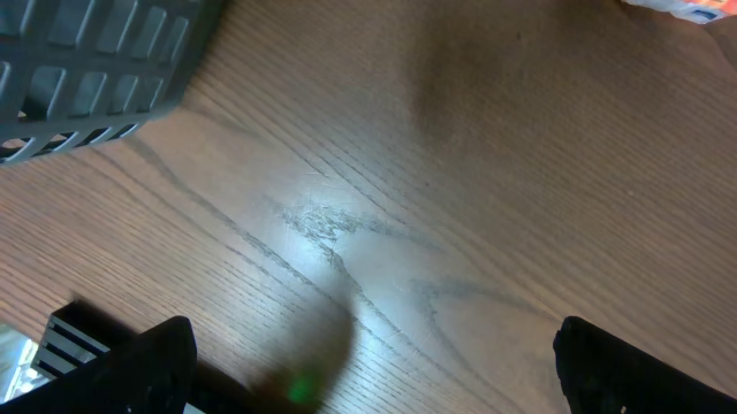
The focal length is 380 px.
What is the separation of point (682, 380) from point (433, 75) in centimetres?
21.0

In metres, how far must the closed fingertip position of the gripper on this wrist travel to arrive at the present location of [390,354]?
0.207

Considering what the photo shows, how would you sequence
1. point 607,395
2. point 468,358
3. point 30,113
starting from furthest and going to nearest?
point 468,358, point 30,113, point 607,395

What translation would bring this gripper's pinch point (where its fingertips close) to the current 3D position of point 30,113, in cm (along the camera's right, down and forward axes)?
(-13.1, -7.1, 4.8)

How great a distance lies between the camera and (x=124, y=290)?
0.984ft

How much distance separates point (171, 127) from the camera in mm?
265

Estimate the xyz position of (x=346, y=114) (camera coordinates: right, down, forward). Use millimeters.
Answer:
(-17, -63, 250)

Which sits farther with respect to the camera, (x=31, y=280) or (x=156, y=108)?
(x=31, y=280)

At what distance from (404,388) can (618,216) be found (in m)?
0.198

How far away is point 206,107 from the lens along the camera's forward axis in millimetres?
259

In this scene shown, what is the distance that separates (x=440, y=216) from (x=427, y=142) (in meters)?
0.052

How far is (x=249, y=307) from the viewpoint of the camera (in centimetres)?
29.0

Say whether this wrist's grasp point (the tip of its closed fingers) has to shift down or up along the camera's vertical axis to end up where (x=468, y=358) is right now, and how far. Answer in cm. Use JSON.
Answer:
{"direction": "down", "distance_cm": 7.9}

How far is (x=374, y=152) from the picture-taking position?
0.253 metres

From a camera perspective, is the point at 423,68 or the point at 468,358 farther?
the point at 468,358

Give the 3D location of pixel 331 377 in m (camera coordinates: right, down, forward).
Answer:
(-0.032, 0.135, 0.296)

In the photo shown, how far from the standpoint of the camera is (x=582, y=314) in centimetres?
26.2

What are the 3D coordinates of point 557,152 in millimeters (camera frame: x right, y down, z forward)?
(120, -36, 240)

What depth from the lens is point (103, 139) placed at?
20.5 centimetres

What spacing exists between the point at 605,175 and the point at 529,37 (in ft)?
0.330

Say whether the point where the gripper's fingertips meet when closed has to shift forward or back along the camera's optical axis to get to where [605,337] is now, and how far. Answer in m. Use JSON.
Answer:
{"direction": "back", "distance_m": 0.017}

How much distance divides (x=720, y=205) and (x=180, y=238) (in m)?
0.372

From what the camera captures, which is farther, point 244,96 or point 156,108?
point 244,96

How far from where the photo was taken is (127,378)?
71 mm

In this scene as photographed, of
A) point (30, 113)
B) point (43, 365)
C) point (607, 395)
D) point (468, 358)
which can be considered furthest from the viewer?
point (43, 365)

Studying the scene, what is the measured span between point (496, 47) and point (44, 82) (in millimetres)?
227

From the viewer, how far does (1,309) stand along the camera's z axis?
1.045 feet
